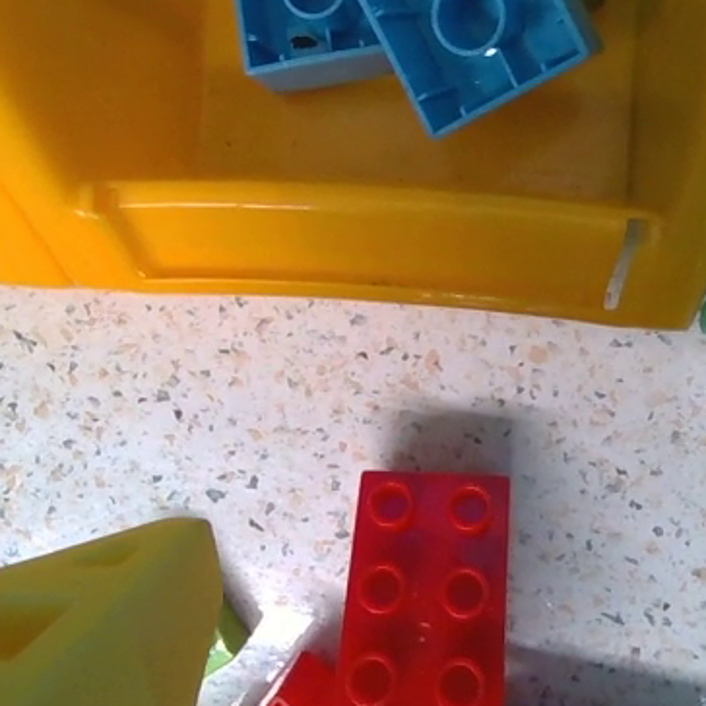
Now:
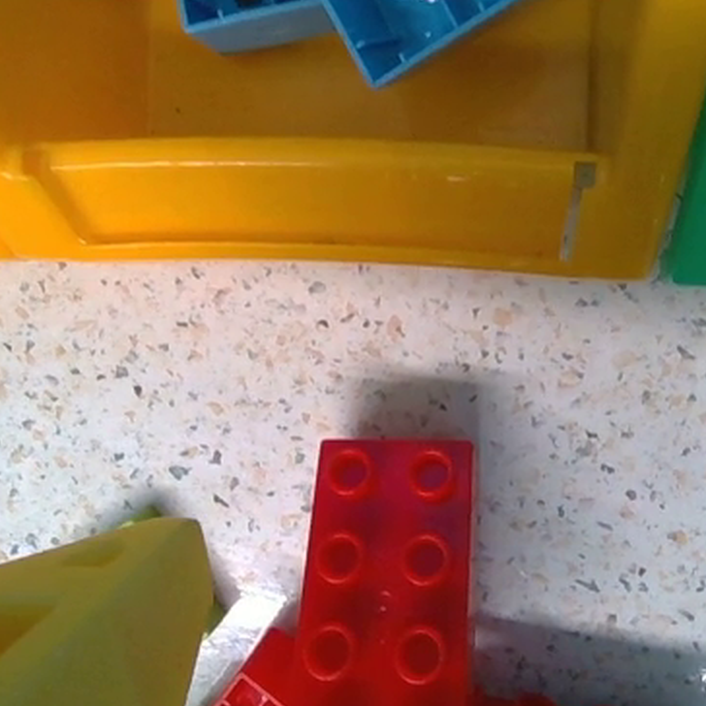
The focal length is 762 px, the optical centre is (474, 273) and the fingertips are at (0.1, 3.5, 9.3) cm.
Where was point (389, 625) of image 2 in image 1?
[429, 656]
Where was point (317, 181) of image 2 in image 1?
[373, 226]
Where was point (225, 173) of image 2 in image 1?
[286, 216]
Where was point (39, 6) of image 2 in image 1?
[110, 48]
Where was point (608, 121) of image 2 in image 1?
[652, 176]
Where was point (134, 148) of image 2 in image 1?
[199, 189]
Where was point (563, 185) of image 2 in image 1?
[614, 239]
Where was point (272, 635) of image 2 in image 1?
[304, 658]
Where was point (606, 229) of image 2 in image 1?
[652, 283]
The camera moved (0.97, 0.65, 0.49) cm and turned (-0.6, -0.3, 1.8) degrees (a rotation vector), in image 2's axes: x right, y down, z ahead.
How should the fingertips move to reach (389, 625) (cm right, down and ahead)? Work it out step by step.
Same point in image 1: (429, 656)
Lens distortion: small
Corrected for the turn = (429, 656) rotated by (0.6, 0.3, -1.8) degrees = (445, 647)
Disparity in x = 445 - 389 = 56 px
Pixels from centre = 445 - 474 = -29 px
Depth = (focal length * move right - pixels from centre * move ahead) / disparity = (762 * 0.97 - (-29) * 0.49) / 56 = (739.14 - (-14.21)) / 56 = 753.35 / 56 = 13.5 cm
Right of the camera = (x - centre x) * depth / focal length = (389 - 474) * 13.5 / 762 = -1.5 cm
Down from the camera = (y - centre y) * depth / focal length = (625 - 273) * 13.5 / 762 = 6.2 cm
From the fingertips = (right, down, depth) - fingertips = (-1.5, 6.2, 13.5) - (0.1, 3.5, 9.3) = (-1.6, 2.7, 4.2) cm
Would closing now pinch that exact spot? no
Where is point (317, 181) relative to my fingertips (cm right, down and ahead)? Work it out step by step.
Same point in image 1: (373, 226)
Lens distortion: small
Corrected for the turn = (373, 226) rotated by (0.6, 0.3, -1.8) degrees = (375, 221)
Disparity in x = 375 - 317 = 58 px
Pixels from centre = 375 - 474 = -99 px
Depth = (focal length * move right - pixels from centre * move ahead) / disparity = (762 * 0.97 - (-99) * 0.49) / 58 = (739.14 - (-48.51)) / 58 = 787.65 / 58 = 13.6 cm
Right of the camera = (x - centre x) * depth / focal length = (317 - 474) * 13.6 / 762 = -2.8 cm
Down from the camera = (y - centre y) * depth / focal length = (181 - 273) * 13.6 / 762 = -1.6 cm
From the fingertips = (right, down, depth) - fingertips = (-2.8, -1.6, 13.6) - (0.1, 3.5, 9.3) = (-2.9, -5.1, 4.3) cm
Would closing now pinch that exact spot? no
